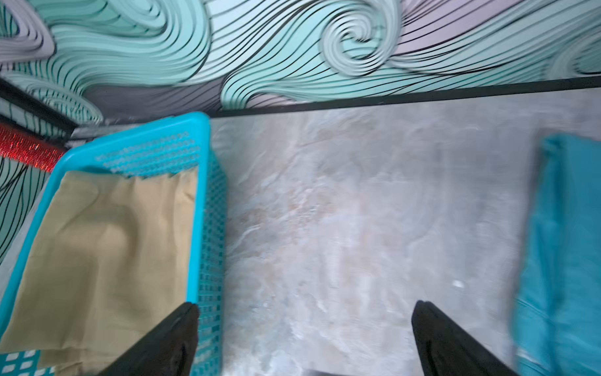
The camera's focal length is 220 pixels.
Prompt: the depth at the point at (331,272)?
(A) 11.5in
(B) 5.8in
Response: (A) 11.5in

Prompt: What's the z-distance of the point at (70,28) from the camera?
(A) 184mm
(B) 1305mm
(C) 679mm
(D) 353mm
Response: (D) 353mm

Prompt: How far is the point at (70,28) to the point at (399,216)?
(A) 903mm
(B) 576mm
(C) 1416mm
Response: (B) 576mm

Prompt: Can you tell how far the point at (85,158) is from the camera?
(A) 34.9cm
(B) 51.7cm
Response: (A) 34.9cm

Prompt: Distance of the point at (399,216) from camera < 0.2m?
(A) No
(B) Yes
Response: (A) No

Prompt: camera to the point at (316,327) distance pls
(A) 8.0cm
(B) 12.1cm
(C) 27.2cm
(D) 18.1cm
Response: (C) 27.2cm

